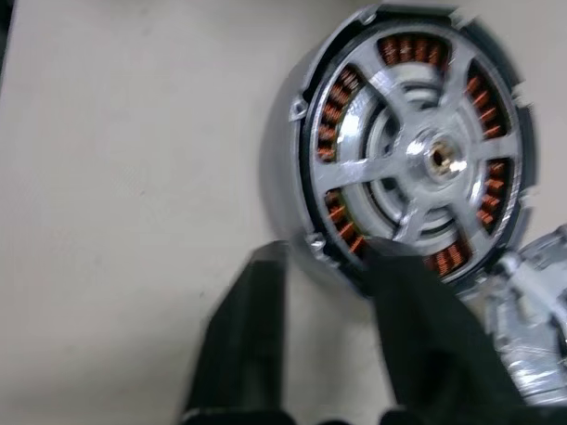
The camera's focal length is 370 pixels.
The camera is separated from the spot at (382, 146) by one hundred ten millimetres.
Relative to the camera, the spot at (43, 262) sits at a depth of ninety-nine millimetres.
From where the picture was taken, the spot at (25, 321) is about ninety-seven millimetres away.
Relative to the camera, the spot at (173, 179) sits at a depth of one hundred ten millimetres.
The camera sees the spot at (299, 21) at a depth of one hundred twenty-two millimetres.
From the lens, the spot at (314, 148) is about one hundred millimetres away.
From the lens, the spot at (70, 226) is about one hundred one millimetres away.
